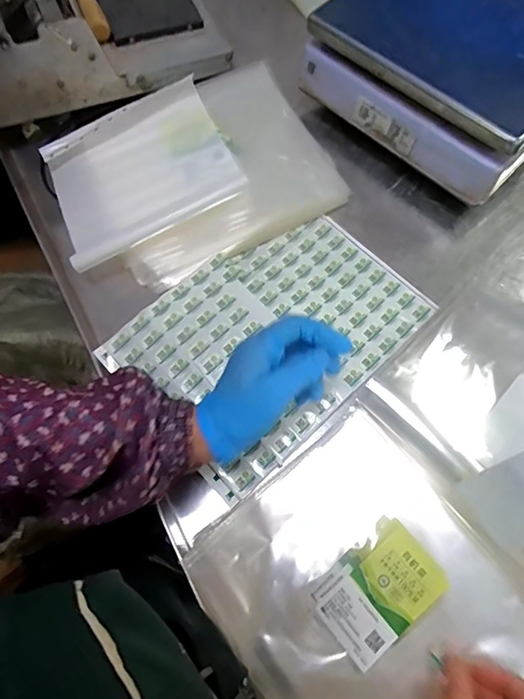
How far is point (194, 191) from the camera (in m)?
0.55
